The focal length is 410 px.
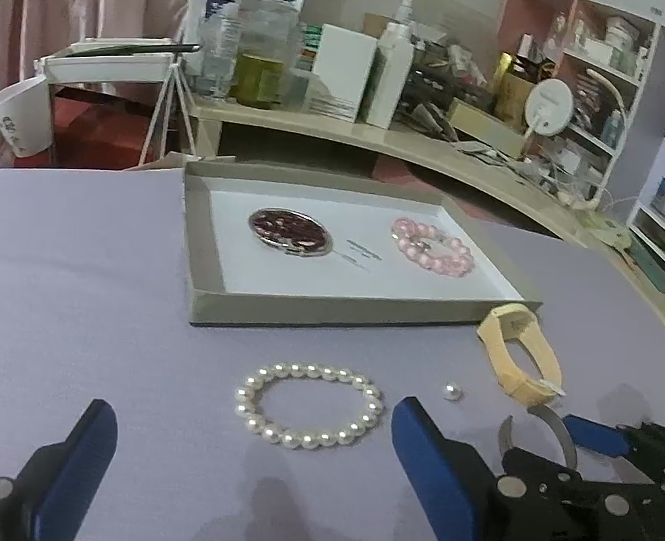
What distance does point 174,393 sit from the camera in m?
0.190

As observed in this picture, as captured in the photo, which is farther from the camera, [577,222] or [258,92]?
[577,222]

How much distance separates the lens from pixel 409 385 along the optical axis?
9.65 inches

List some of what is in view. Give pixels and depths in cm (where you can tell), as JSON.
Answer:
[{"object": "dark red oval brooch", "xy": [289, 230], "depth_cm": 34.5}, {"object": "shallow grey cardboard tray", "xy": [351, 308], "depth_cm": 25.9}, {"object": "pink bead bracelet", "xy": [435, 247]}, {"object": "white pearl bead bracelet", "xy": [309, 405]}]

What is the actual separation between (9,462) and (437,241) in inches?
15.98

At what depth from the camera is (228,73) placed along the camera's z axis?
654 millimetres

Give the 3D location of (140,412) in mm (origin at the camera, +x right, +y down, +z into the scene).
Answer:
(-91, 69, 174)

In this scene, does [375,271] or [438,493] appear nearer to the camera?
[438,493]

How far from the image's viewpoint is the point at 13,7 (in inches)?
22.24

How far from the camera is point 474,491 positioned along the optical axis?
7.5cm

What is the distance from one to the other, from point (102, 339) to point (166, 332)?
0.038m

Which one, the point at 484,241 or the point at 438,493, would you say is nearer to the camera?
the point at 438,493

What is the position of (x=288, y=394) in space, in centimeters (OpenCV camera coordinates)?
(-2.3, 6.6, 21.2)

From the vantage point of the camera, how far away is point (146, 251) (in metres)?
0.274

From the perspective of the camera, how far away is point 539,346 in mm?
291

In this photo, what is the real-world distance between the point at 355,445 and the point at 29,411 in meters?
0.167

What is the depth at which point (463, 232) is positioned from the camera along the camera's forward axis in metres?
0.441

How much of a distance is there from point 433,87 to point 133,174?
89.4 cm
